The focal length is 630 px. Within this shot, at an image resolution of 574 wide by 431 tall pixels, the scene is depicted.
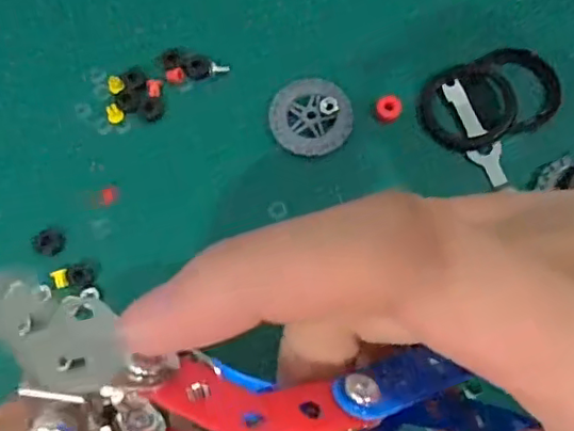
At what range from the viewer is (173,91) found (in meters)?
0.266

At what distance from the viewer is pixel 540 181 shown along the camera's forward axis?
24.4 centimetres

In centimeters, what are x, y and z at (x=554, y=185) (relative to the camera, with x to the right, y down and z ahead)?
(10.5, -1.2, 24.4)

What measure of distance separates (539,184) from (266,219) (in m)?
0.108

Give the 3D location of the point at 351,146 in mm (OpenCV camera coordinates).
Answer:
(26, -28, 255)

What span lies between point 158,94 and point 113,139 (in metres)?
0.026

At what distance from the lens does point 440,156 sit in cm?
25.3

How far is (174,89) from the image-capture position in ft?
0.874

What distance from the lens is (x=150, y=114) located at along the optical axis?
0.858 feet

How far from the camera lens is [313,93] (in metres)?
0.258

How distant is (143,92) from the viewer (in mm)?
265

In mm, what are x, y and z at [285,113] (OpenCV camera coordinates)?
(0, -42, 258)

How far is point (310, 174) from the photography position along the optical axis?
252 millimetres

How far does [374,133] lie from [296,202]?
43mm

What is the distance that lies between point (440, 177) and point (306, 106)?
0.062 meters

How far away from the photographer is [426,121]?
0.846 feet

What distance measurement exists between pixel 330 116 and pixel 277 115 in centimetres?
2.2

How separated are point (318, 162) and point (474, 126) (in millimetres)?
65
